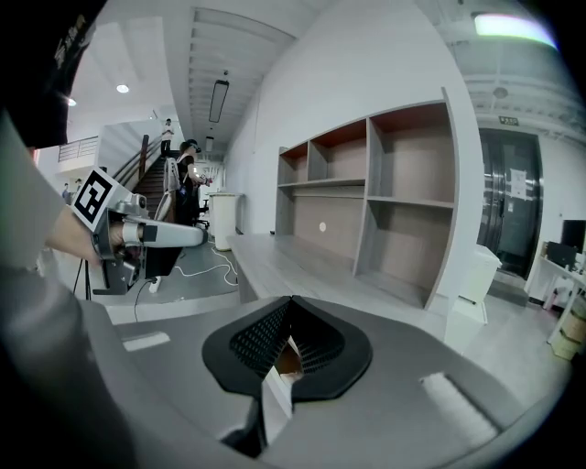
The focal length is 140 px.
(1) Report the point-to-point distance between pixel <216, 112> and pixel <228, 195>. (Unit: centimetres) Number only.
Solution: 171.0
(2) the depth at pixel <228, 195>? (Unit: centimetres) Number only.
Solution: 158.4
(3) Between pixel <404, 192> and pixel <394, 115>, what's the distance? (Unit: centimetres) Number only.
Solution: 25.6
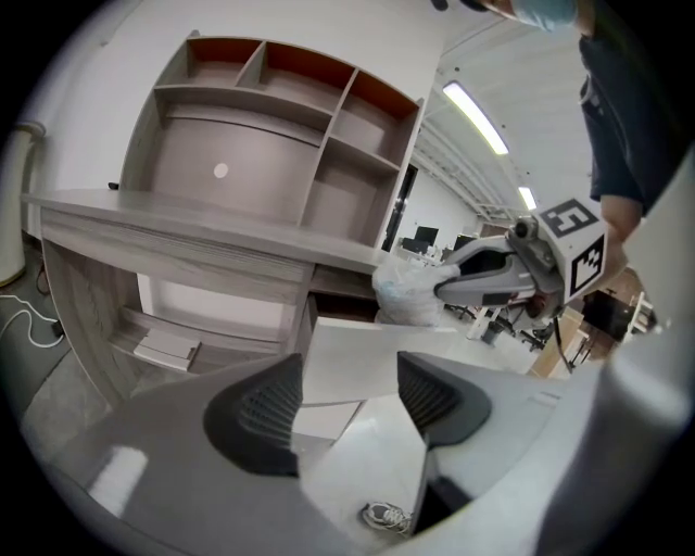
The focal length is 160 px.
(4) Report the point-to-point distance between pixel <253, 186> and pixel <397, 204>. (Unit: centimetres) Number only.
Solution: 355.3
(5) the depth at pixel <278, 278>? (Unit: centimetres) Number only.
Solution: 18.0
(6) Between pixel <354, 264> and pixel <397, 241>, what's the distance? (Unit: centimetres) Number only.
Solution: 379.4
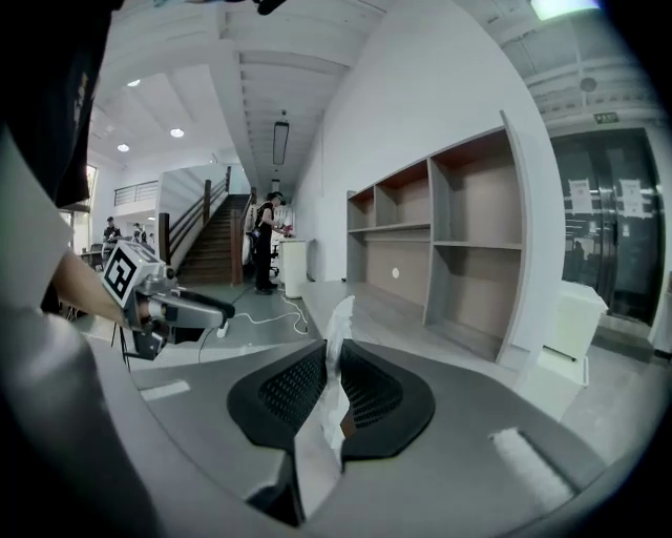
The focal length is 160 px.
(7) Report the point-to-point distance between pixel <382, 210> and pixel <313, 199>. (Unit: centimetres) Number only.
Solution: 181.9
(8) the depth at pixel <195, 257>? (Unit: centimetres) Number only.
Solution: 273.9
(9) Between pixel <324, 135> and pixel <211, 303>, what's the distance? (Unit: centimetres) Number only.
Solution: 225.2
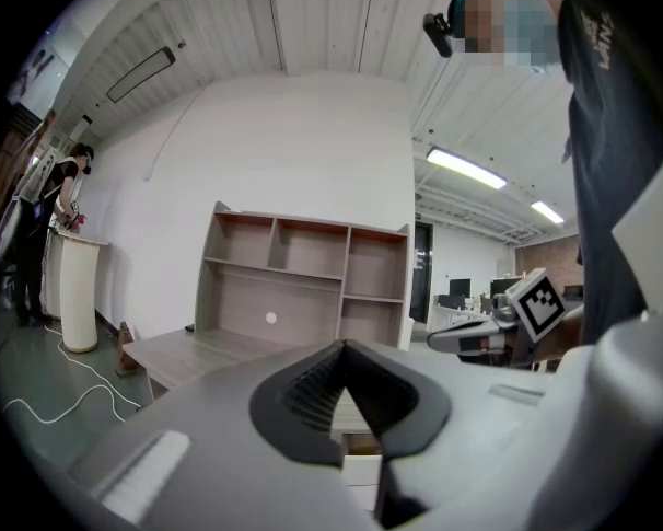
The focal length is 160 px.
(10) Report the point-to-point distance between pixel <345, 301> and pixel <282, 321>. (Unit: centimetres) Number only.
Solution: 29.9
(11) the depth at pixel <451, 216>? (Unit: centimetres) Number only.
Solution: 320.5
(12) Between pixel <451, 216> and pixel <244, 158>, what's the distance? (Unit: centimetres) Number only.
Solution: 412.0
